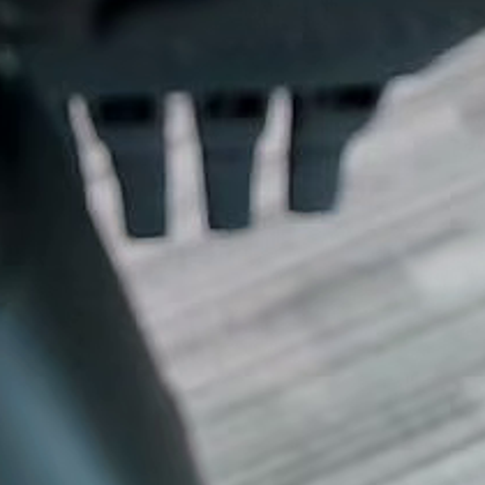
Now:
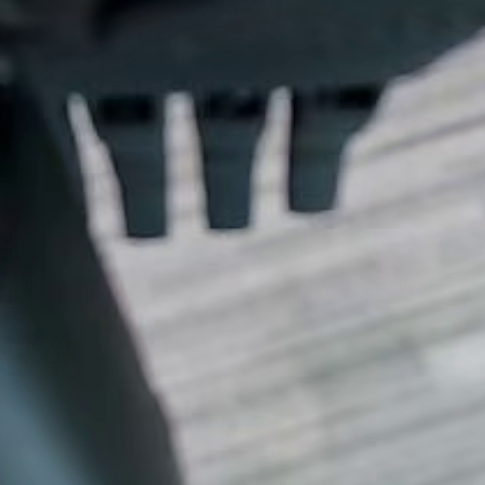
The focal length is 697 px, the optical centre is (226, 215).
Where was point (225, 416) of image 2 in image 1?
[214, 346]
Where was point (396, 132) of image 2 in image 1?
hidden
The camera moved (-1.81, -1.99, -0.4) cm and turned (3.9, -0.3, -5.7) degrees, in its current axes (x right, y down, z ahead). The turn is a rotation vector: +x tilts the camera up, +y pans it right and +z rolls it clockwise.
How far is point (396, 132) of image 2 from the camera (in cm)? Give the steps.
Match in image 1: hidden, so can't triangulate
Depth by eye: about 62.6 cm
